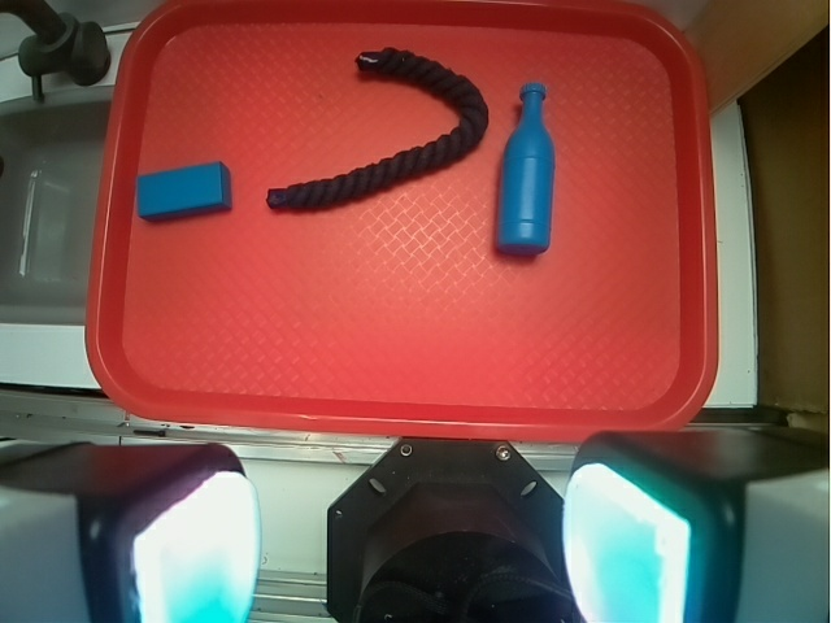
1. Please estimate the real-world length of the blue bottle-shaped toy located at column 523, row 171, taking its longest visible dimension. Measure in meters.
0.114 m.
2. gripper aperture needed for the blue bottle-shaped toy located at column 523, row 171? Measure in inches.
1.2 in.
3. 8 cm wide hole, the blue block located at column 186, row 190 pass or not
Yep.
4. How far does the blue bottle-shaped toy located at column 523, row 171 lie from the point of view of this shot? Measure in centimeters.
26.5 cm.
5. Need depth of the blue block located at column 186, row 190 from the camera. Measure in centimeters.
27.9 cm.
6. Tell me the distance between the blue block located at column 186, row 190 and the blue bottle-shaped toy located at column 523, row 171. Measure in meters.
0.220 m.
